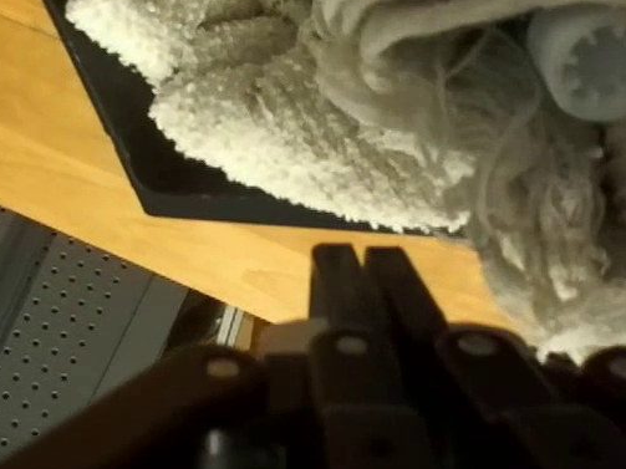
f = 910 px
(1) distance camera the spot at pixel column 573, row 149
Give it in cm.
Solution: 16.3 centimetres.
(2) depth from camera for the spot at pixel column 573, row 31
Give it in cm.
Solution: 14.7 centimetres.
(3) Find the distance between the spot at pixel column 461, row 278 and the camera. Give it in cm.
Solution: 44.9 centimetres.
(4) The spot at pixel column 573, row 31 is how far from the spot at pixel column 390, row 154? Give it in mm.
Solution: 73 millimetres.
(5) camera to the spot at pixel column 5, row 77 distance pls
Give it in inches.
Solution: 17.3 inches.
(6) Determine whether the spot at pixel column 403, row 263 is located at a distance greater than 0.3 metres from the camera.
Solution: No.
